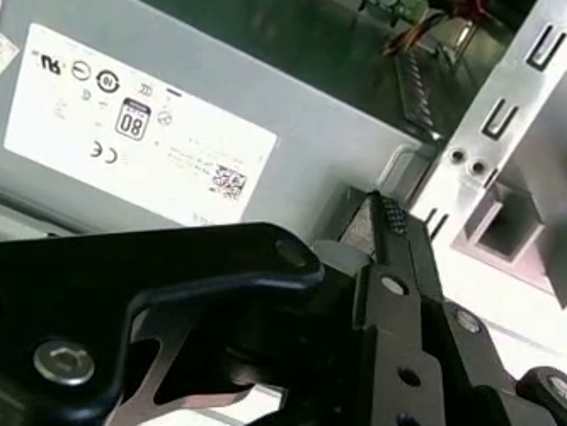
Please report the distance between the lens and point (533, 355).
a: 933 mm
b: 424 mm
-> b: 424 mm
farther from camera: point (58, 350) than point (392, 99)?
a: Yes
b: No
-> b: No
Which is farther away in this picture, point (419, 299) or point (230, 36)?
a: point (230, 36)
b: point (419, 299)
-> a: point (230, 36)
What depth would a depth sensor at the camera report for point (106, 55)?
a: 207 mm
b: 100 mm
c: 144 mm
-> a: 207 mm
Work out how far point (16, 99) is from the camera's viewpoint.
a: 46 mm
b: 216 mm
c: 100 mm
-> b: 216 mm
